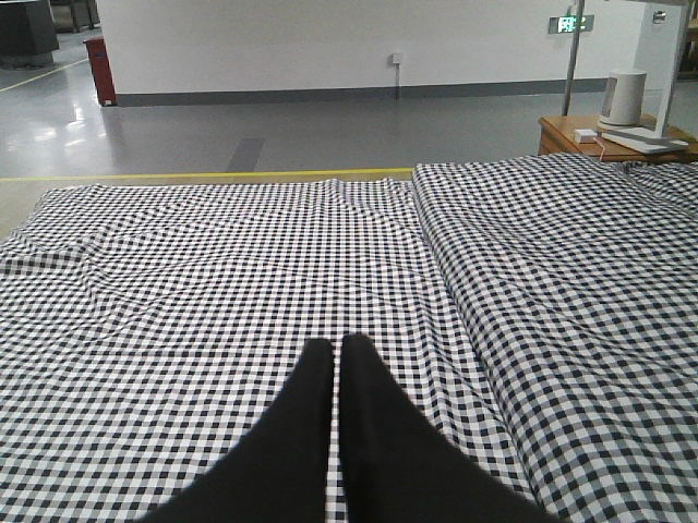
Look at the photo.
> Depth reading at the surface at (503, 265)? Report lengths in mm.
910
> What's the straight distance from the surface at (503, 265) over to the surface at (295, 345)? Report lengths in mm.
374
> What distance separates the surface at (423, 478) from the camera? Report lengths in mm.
66
